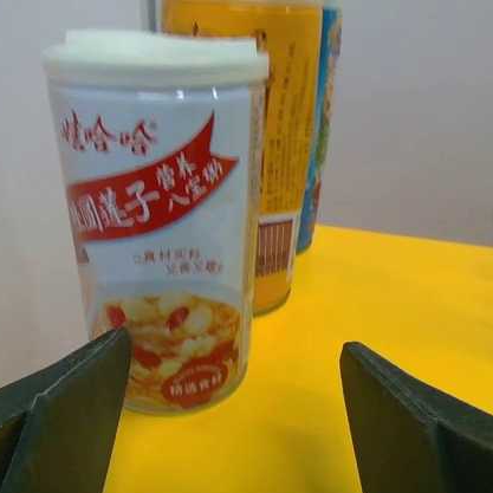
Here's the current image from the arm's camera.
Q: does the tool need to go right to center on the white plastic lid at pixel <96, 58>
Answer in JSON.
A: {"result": false}
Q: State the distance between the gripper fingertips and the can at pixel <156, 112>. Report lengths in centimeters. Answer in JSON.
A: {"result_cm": 7.3}
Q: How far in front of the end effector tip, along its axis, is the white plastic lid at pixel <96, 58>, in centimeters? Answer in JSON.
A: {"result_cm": 3.5}
